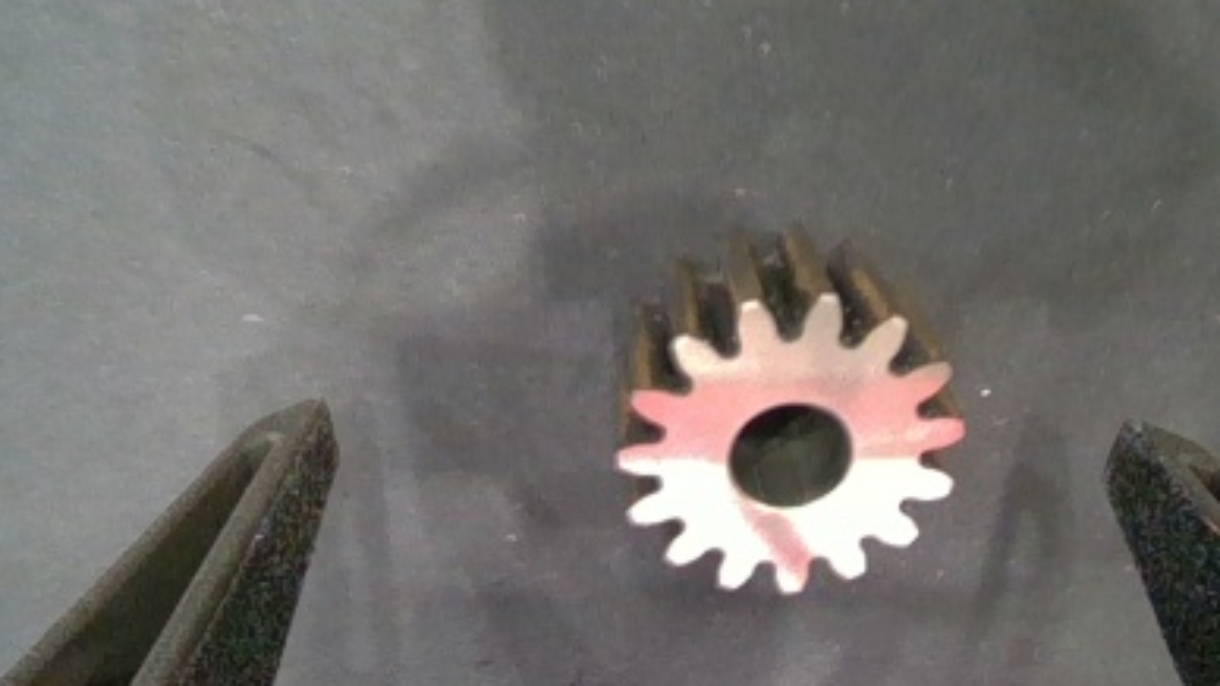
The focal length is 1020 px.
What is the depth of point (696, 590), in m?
0.170
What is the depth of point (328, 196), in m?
0.134
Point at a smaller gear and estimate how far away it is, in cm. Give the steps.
Position in the image: (787, 401)
Edges: (628, 393), (962, 432)
Size in pixels = √((962 − 628)² + (432 − 393)²) = 336 px
True size ≈ 4.2 cm
Depth = focal length × true size ÷ size in pixels = 1020 × 4.2 ÷ 336 = 12.8 cm
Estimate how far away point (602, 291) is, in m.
0.142
